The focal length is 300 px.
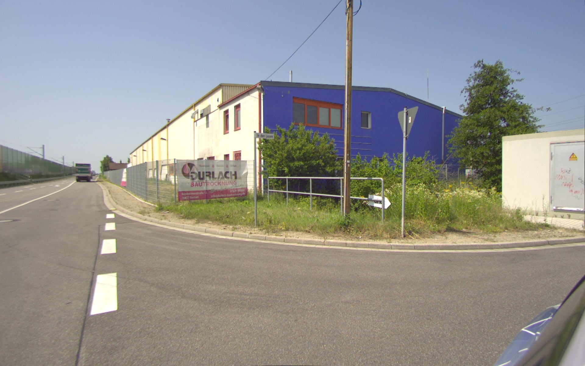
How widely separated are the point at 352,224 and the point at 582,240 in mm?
5499

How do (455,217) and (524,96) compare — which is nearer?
(455,217)

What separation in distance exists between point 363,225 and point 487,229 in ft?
11.0

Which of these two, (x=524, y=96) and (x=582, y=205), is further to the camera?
(x=524, y=96)

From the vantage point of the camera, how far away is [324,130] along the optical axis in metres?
19.6

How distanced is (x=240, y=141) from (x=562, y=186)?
16162 millimetres

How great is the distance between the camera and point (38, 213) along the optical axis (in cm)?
1246

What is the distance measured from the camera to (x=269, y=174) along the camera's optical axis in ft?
50.5

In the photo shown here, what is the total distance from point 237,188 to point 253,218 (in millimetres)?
5673

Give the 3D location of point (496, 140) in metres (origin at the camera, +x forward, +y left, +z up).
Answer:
(21.51, -14.81, 2.64)

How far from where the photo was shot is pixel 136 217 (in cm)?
1126

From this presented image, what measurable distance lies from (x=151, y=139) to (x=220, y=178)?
155ft

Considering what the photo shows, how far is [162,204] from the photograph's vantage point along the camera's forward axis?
13.3 meters

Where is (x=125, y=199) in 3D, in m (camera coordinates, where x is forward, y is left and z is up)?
(18.46, 9.96, -1.18)

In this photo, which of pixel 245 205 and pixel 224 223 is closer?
pixel 224 223

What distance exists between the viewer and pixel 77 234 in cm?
780

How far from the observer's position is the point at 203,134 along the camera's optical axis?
27.1 metres

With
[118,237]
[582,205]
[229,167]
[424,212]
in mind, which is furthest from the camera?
[229,167]

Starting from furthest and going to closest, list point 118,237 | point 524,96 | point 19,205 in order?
point 524,96 → point 19,205 → point 118,237

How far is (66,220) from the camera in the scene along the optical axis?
10.3m

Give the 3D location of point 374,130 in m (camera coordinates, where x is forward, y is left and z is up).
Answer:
(21.95, -6.19, 3.39)

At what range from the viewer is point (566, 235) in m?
7.51

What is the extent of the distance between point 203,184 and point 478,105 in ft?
73.2
